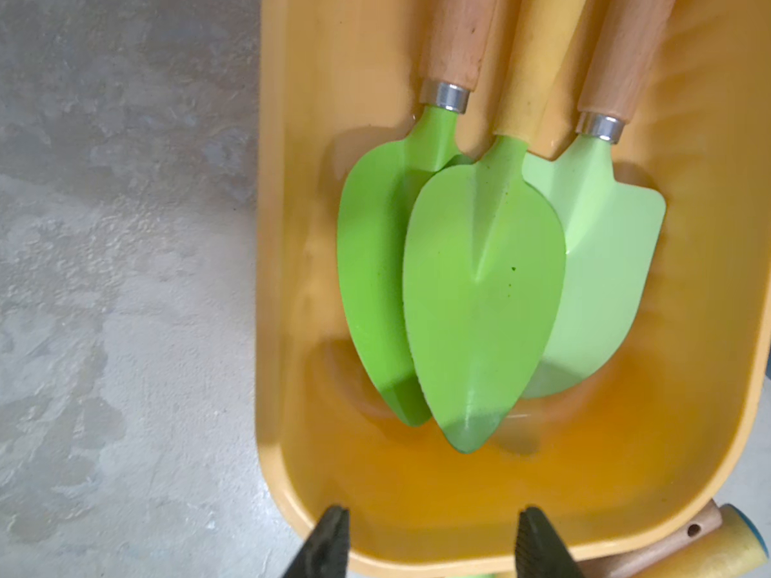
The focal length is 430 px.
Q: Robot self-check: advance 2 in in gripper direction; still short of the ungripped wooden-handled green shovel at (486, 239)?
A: yes
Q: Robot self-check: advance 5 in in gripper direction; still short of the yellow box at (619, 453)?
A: no
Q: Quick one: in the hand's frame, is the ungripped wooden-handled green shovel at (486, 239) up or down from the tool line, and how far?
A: The gripper should go 1.2 in up.
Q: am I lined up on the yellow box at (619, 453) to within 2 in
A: no
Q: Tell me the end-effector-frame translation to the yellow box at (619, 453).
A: Move the gripper 2.7 in to the right, 1.7 in down and 2.4 in forward.
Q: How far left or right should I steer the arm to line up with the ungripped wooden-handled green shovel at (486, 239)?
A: It comes to 0.6 in to the right.
